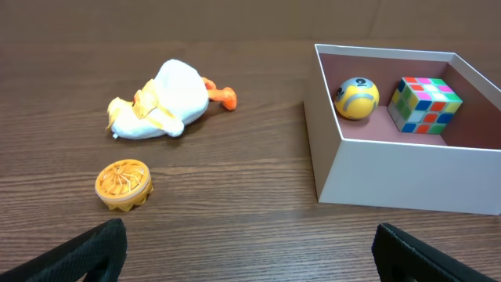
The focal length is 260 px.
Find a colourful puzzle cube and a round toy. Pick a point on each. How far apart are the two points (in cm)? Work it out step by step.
Colourful puzzle cube: pixel (425, 104), depth ≈ 32.3 cm
Round toy: pixel (357, 95), depth ≈ 33.4 cm
Offset across the image ≈ 8.5 cm
Depth offset = 33.4 - 32.3 = 1.1 cm
Total distance = sqrt(offset across the image^2 + depth offset^2) = sqrt(8.5^2 + 1.1^2) = 8.6 cm
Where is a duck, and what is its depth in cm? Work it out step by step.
Position in the image: (169, 104)
Edges: (154, 78), (181, 134)
Size in pixels = sqrt((181 - 154)^2 + (134 - 78)^2) = 62 px
Real size ≈ 7.6 cm
Depth = focal length * real size / size in pixels = 260 * 7.6 / 62 = 31.9 cm
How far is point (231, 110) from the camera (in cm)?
38.1
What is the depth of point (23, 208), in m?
0.250
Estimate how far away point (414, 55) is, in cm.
34.3
